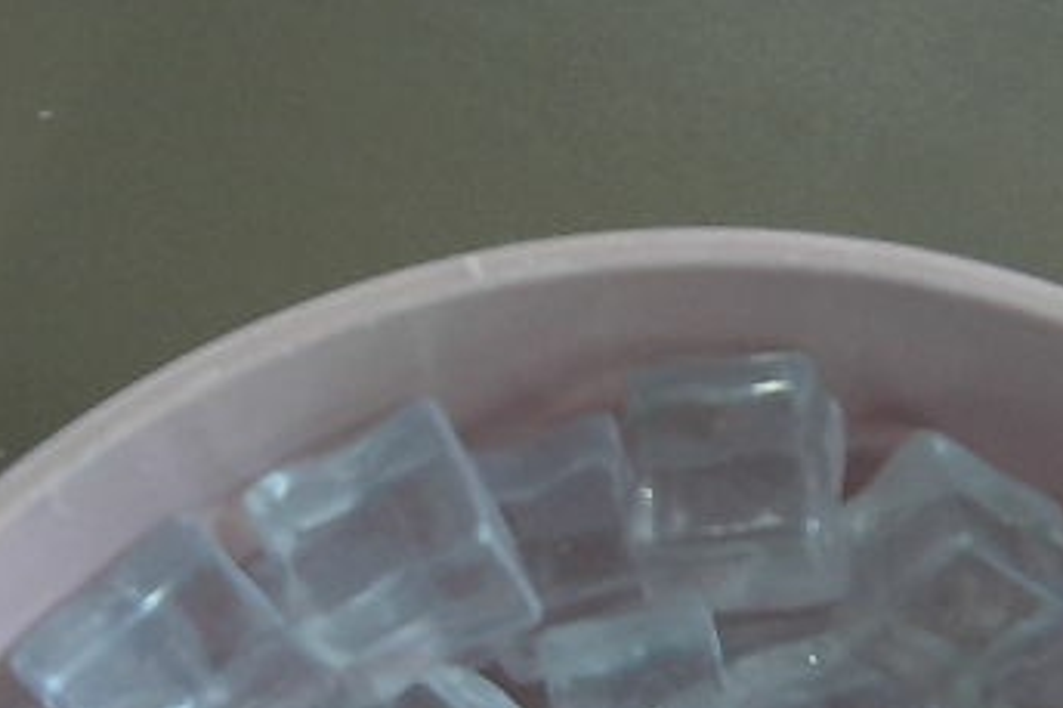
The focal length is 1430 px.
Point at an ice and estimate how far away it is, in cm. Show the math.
Position in the image: (736, 440)
Endpoints: (730, 359), (743, 606)
Span in pixels = √((743 - 730)² + (606 - 359)²) = 247 px
Physical span ≈ 2.9 cm
Distance = focal length × physical span / span in pixels = 1430 × 2.9 / 247 = 16.8 cm
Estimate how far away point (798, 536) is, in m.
0.160
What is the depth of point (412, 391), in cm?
15.1
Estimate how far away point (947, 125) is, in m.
0.234
